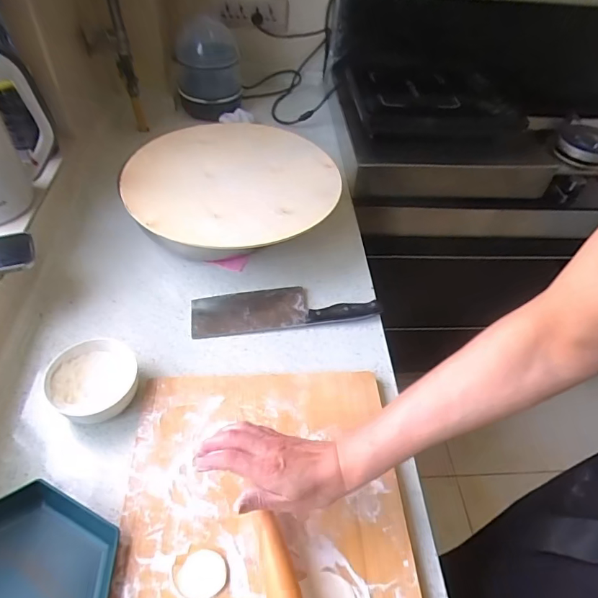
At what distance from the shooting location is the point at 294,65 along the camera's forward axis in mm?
1246

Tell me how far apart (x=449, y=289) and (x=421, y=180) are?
350 mm

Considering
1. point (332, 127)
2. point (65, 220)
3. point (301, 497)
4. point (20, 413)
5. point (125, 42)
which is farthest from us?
point (332, 127)

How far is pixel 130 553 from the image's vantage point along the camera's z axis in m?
0.45

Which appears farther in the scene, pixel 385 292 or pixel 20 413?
pixel 385 292

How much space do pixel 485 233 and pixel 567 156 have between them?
370 millimetres

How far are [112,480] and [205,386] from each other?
152 mm

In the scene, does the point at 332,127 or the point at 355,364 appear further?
the point at 332,127

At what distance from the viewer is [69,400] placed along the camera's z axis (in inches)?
22.12

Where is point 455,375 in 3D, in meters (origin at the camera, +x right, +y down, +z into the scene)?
(0.143, 0.070, 0.404)

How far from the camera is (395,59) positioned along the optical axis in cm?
111.2

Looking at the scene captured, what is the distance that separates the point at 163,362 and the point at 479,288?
0.87m

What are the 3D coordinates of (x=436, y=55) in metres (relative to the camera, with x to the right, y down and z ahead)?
(0.342, -0.603, 1.097)

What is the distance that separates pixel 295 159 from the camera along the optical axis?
786mm

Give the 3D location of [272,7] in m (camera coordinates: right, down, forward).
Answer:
(-0.069, -0.763, 1.159)

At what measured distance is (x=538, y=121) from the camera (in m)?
1.26

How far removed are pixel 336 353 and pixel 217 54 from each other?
76.9 centimetres

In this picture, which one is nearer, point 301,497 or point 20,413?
point 301,497

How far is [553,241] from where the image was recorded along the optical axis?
1051 mm

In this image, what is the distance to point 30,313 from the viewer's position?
658 millimetres

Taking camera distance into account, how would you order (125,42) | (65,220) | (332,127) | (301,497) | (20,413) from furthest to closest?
1. (332,127)
2. (125,42)
3. (65,220)
4. (20,413)
5. (301,497)

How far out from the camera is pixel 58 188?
788 millimetres

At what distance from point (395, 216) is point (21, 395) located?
743 millimetres
